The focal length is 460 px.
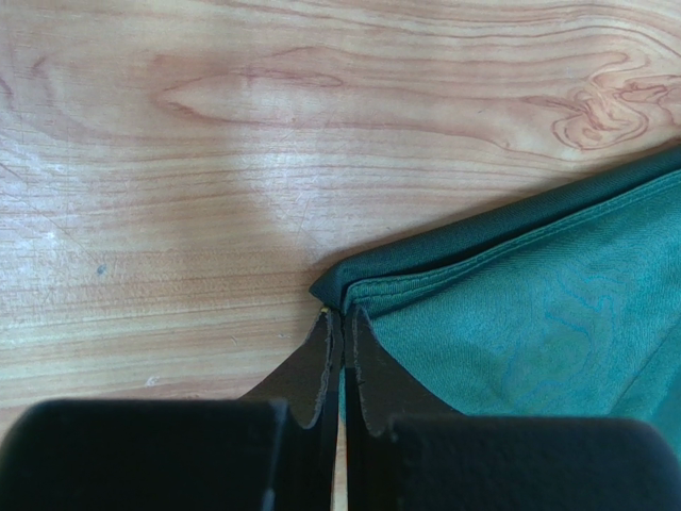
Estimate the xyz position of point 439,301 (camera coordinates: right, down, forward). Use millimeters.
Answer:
(36, 17, 166)

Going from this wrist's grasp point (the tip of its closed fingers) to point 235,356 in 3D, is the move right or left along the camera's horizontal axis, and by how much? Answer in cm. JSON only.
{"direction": "left", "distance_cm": 3.4}

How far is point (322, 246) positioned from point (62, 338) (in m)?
0.078

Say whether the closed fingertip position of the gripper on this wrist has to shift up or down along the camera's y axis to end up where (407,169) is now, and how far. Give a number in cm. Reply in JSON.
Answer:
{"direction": "up", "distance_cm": 4.7}

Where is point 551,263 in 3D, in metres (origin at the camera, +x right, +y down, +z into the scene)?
(0.083, 0.003, 0.178)

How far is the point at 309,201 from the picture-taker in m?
0.138

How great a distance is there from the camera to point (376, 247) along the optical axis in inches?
5.94

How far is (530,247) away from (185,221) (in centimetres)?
12.4

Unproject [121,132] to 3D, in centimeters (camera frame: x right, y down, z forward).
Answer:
(-5.4, -3.1, 11.5)

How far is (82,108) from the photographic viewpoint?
110 mm

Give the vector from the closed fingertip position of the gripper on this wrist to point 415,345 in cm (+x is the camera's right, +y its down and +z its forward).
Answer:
(2.7, 1.3, 1.9)

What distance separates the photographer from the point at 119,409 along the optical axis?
0.109ft

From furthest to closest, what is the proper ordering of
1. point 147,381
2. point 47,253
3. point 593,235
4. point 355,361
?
point 593,235
point 147,381
point 47,253
point 355,361

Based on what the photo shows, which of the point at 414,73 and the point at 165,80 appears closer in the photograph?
the point at 165,80

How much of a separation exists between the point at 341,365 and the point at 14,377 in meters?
0.094

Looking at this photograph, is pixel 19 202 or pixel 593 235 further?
pixel 593 235

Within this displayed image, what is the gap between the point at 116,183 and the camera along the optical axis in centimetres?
11.8

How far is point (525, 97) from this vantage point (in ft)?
0.496

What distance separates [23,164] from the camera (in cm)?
11.0

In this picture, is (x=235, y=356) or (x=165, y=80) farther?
(x=235, y=356)

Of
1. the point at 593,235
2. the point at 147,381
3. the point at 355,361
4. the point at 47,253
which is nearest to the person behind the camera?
the point at 355,361

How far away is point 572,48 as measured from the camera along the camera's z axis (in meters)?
0.151

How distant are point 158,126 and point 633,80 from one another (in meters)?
0.163

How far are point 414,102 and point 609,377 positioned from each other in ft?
0.557

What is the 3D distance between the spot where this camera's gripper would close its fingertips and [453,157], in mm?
63

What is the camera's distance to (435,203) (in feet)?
0.502
